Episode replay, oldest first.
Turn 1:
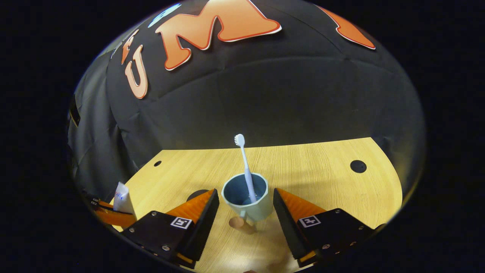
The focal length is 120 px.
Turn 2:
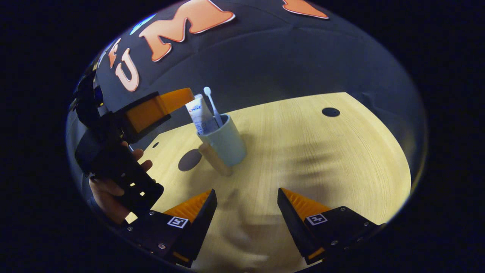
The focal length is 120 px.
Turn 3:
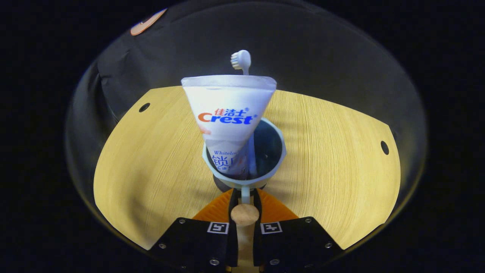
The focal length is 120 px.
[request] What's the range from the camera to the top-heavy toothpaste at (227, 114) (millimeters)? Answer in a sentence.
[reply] It's roughly 60 millimeters from the lens.
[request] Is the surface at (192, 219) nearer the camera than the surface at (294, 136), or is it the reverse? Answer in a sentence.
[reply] The surface at (192, 219) is the nearer one.
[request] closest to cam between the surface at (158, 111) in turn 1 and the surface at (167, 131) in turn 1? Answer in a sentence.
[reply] The surface at (158, 111) in turn 1 is the nearer one.
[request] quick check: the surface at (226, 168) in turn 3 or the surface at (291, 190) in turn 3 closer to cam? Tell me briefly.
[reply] The surface at (226, 168) in turn 3.
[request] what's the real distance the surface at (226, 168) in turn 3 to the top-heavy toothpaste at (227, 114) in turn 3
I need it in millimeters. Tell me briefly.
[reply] Looks like 57 millimeters.
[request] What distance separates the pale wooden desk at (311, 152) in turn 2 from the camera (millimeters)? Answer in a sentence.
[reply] The depth is 201 millimeters.
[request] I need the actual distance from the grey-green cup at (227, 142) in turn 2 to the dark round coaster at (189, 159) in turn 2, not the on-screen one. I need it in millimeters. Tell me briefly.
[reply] Estimated: 187 millimeters.
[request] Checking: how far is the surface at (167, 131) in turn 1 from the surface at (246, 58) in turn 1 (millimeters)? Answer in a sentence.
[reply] I'd say 518 millimeters.
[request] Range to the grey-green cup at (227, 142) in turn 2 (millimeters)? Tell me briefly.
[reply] Approximately 224 millimeters.
